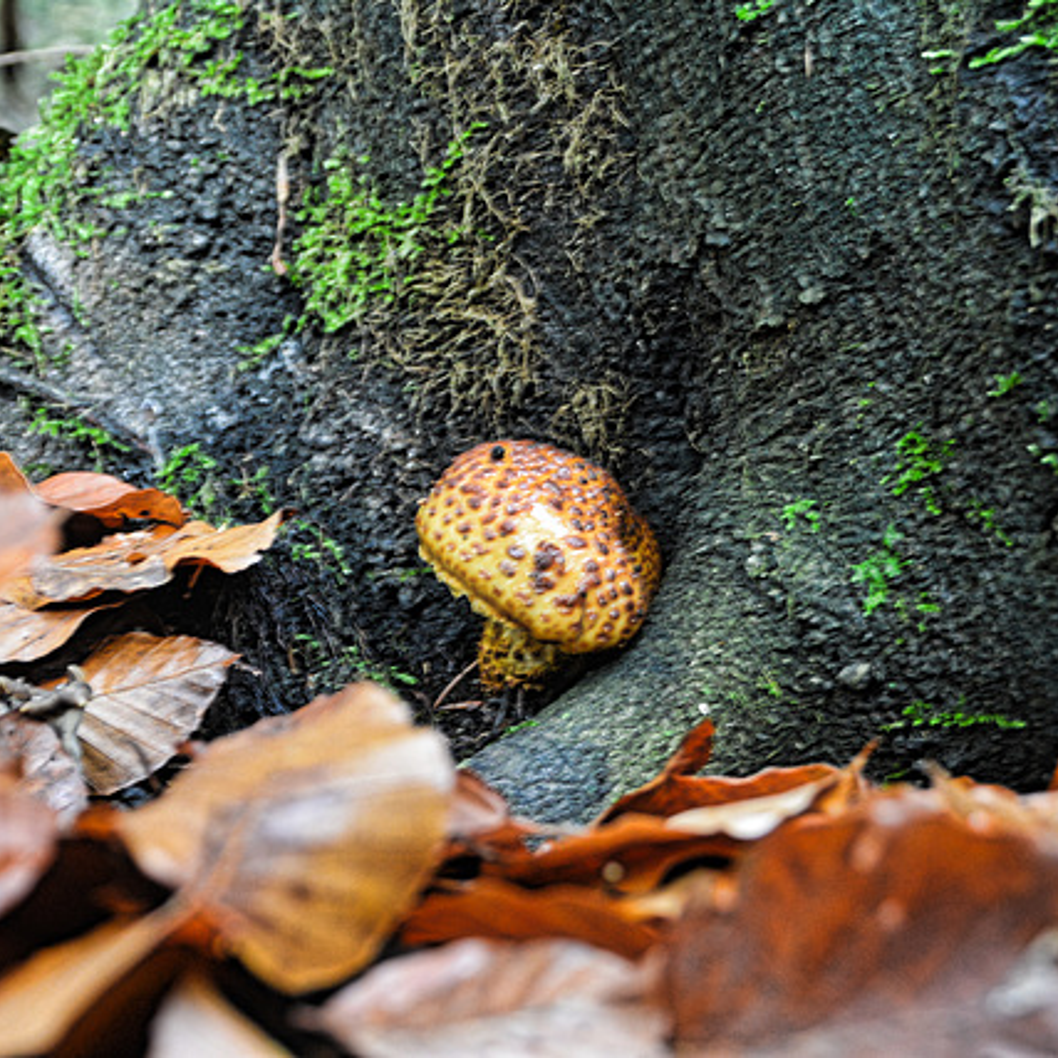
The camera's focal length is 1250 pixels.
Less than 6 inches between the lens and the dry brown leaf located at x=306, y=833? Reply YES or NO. NO.
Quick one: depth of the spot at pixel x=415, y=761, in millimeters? 210 millimeters.
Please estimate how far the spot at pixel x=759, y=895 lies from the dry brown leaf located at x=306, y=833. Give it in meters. 0.072 meters.
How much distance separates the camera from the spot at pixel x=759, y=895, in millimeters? 187 millimeters.
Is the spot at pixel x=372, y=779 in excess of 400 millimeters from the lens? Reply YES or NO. NO.
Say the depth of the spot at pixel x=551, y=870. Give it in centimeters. 22.9 centimeters.
